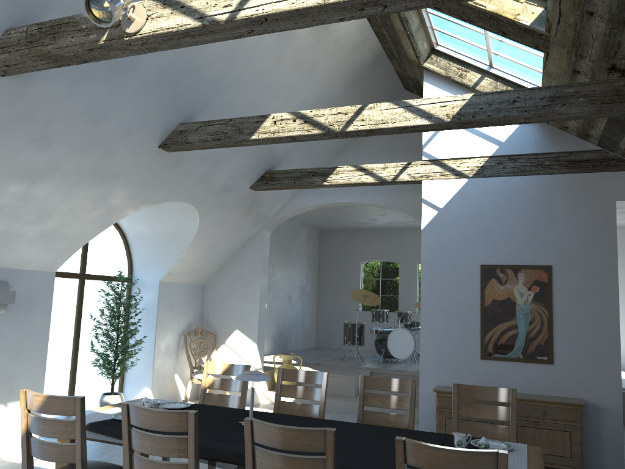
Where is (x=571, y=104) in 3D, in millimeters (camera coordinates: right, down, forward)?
(1983, -997, 4142)

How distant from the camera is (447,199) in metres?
6.35

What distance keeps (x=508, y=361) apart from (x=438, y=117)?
2915 millimetres

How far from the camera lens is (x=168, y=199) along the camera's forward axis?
251 inches

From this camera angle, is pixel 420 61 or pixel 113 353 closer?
pixel 420 61

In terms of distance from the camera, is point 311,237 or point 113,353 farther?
point 311,237

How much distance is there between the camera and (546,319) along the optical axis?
579cm

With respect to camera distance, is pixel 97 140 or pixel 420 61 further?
pixel 420 61

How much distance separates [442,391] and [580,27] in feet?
12.1

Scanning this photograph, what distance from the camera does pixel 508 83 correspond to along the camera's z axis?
20.2ft

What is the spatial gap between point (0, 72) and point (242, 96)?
2458 mm

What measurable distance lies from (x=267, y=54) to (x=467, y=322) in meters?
3.62

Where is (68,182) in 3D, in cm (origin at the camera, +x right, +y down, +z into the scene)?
(-231, -49, 513)

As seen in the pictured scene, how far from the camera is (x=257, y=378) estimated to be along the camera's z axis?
11.7 ft

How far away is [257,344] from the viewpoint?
27.6 feet

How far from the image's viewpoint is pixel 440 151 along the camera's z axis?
6452 mm

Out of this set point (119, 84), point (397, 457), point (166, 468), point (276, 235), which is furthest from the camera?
point (276, 235)

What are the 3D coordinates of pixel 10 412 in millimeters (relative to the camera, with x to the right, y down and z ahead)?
(-3082, 1813, 5516)

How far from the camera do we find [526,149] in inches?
240

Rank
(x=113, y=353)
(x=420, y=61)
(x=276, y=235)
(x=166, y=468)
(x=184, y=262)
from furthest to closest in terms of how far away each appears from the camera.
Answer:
(x=276, y=235)
(x=184, y=262)
(x=113, y=353)
(x=420, y=61)
(x=166, y=468)

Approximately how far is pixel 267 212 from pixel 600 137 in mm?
4600

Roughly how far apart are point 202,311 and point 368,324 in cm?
536

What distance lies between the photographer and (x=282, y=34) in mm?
5427
